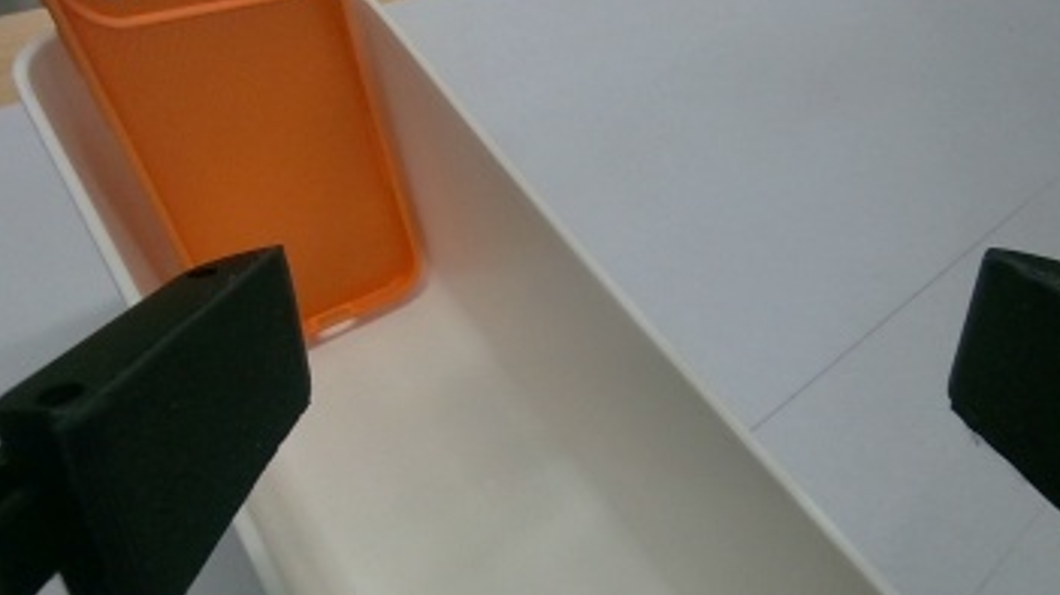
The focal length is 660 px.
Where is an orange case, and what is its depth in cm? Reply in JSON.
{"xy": [215, 55], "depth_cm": 19.3}
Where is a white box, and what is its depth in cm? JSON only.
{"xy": [526, 527], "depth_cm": 21.5}
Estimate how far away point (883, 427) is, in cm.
26.1
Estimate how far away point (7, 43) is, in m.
0.328
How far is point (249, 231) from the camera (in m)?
0.218
